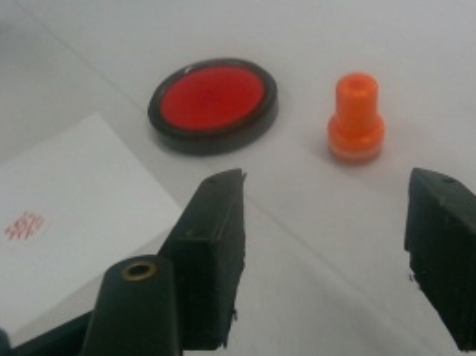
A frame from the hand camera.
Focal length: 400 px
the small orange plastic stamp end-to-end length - 4.0cm
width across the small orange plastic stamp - 2.1cm
